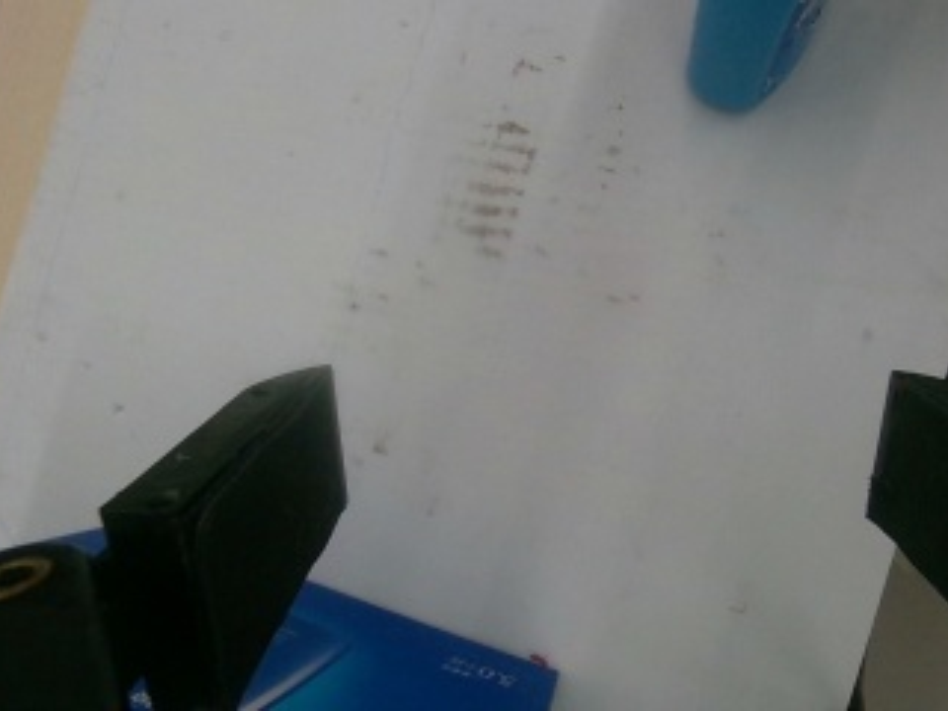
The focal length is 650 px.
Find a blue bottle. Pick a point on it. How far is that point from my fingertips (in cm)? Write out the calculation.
Where the fingertips would meet: at (597, 398), depth ≈ 11.4 cm
Blue bottle: at (753, 34), depth ≈ 25.7 cm
Ahead = object depth - fingertip depth = 25.7 - 11.4 = 14.3 cm
Right of the fingertips ≈ 7.5 cm
Down from the fingertips ≈ -13.7 cm
Straight-line distance = sqrt(ahead^2 + right^2 + down^2) = sqrt(14.3^2 + 7.5^2 + (-13.7)^2) = 21.2 cm
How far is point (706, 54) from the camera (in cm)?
28.9
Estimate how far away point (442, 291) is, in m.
0.34
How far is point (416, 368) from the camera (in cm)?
33.7
